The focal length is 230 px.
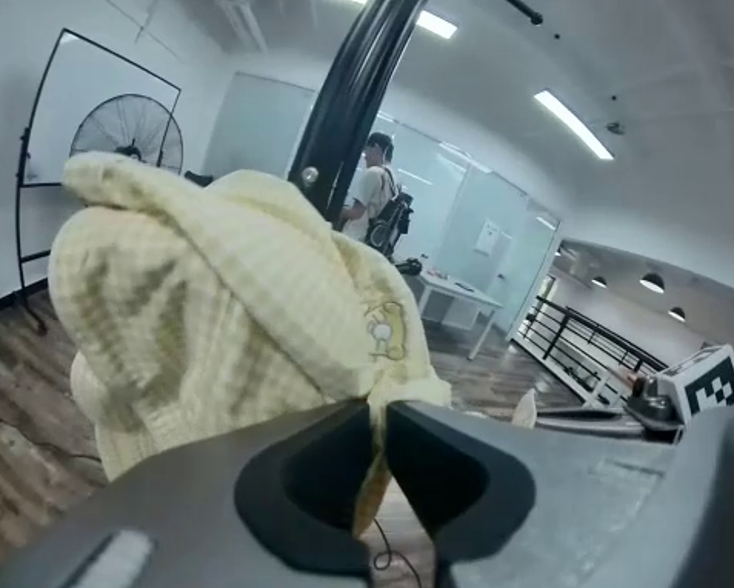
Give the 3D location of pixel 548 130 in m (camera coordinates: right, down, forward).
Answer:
(2.517, -2.279, 2.282)

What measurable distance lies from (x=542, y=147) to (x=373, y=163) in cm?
303.7

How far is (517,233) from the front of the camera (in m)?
3.071

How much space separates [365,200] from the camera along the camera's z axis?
4.576 feet

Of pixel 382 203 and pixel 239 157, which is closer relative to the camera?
pixel 382 203

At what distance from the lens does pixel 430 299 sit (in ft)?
10.468

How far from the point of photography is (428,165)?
2619 mm

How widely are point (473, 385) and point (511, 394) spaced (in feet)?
1.681

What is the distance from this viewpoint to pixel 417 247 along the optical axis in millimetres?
2981

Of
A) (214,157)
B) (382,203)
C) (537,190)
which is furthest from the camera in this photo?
(537,190)

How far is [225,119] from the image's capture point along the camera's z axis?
211.9cm

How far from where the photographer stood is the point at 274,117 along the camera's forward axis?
2208mm

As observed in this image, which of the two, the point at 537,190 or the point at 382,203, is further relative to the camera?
the point at 537,190

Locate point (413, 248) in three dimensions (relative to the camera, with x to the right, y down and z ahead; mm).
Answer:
(608, -599, 2978)

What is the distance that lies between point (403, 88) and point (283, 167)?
174.7 centimetres

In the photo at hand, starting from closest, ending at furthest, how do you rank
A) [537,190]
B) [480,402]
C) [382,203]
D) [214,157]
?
[382,203] → [480,402] → [214,157] → [537,190]

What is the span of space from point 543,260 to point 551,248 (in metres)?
0.247

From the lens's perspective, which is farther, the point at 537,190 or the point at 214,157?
the point at 537,190

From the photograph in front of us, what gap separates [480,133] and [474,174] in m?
0.579

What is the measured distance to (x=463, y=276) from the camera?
3.207 metres

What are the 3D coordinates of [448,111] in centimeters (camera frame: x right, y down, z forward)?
(101.9, -230.4, 236.1)

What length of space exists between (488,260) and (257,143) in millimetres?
3458

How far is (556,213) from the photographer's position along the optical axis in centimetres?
297.8
